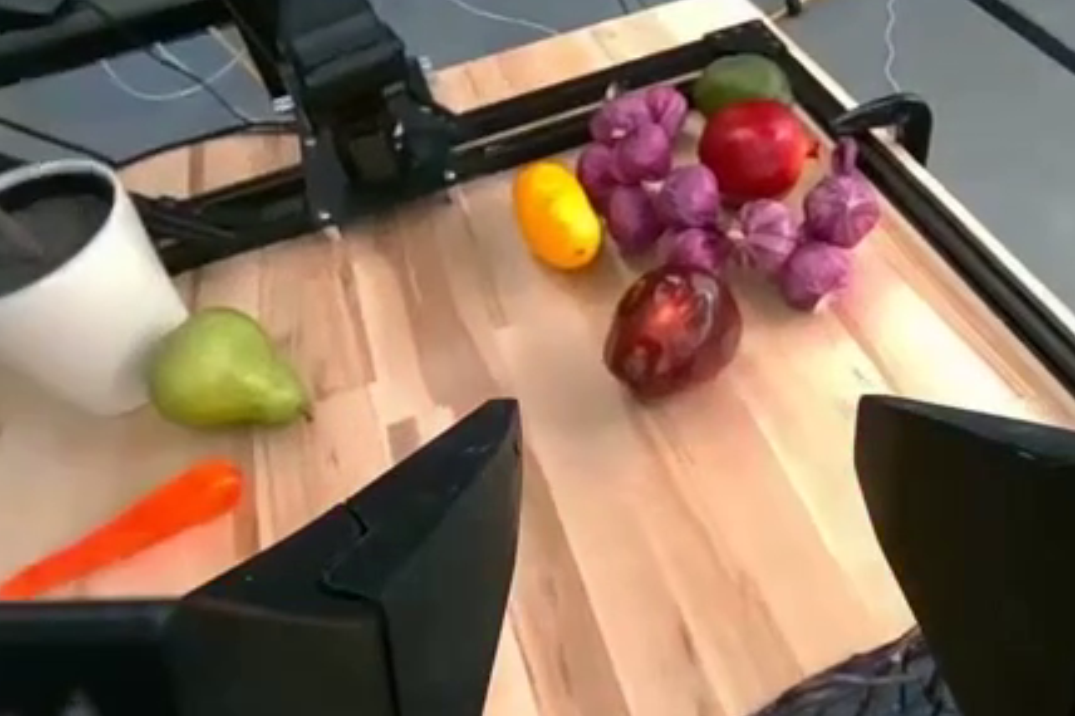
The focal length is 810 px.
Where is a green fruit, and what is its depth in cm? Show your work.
Position in the image: (739, 76)
Edge pixels: (693, 89), (785, 74)
Span in pixels = sqrt((785 - 693)**2 + (89 - 74)**2) = 93 px
Actual span ~ 7.6 cm
Depth = focal length * actual span / span in pixels = 810 * 7.6 / 93 = 66.2 cm
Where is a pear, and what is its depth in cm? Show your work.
Position in the image: (227, 385)
Edge pixels: (228, 310), (228, 425)
Span in pixels = 425 - 310 = 115 px
Actual span ~ 7.6 cm
Depth = focal length * actual span / span in pixels = 810 * 7.6 / 115 = 53.5 cm
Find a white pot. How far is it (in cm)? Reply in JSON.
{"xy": [69, 327], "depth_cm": 48.5}
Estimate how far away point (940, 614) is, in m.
0.085
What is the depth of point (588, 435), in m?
0.518
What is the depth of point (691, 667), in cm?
41.8
